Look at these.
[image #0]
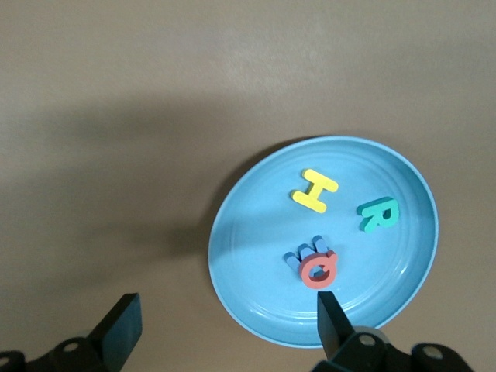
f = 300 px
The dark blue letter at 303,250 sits 116 millimetres from the gripper's fingertips.
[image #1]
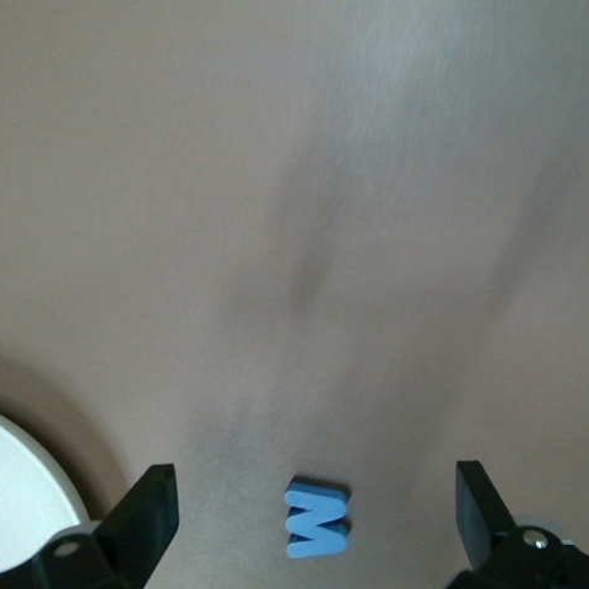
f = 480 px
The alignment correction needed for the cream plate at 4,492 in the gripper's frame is 173 millimetres left and 55 millimetres down.
